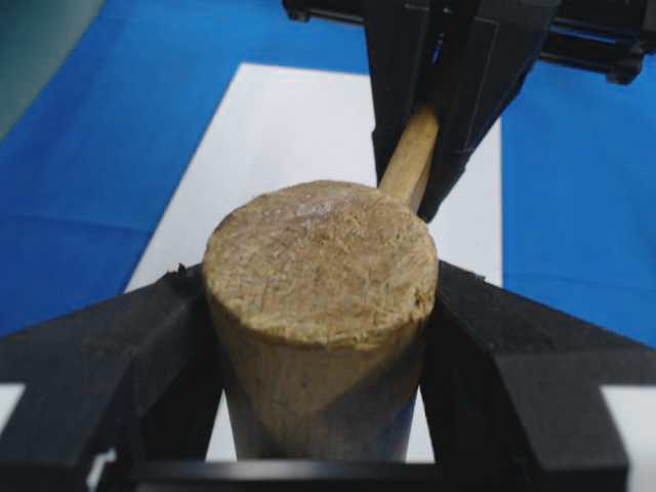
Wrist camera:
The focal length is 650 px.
Operator: i need the depth for point (x=213, y=64)
[mm]
Robot: Approx. 570 millimeters
Operator: Does point (x=555, y=292) or point (x=606, y=446) sit farther from the camera?
Robot: Point (x=555, y=292)
Operator: What's the distance from my viewpoint to point (x=241, y=22), in mm?
Robot: Approx. 621 millimeters
Operator: which one is more distant point (x=48, y=392) or point (x=205, y=433)
Robot: Point (x=205, y=433)
Operator: Camera-to-point (x=614, y=322) range, in mm?
Robot: Approx. 376 millimeters
Operator: Next, the distance between point (x=606, y=446) and point (x=213, y=64). [mm]
Robot: Approx. 542 millimeters
Operator: I need the actual distance from point (x=555, y=292) to point (x=614, y=322), not the on-screen one. [mm]
Robot: Approx. 37 millimeters
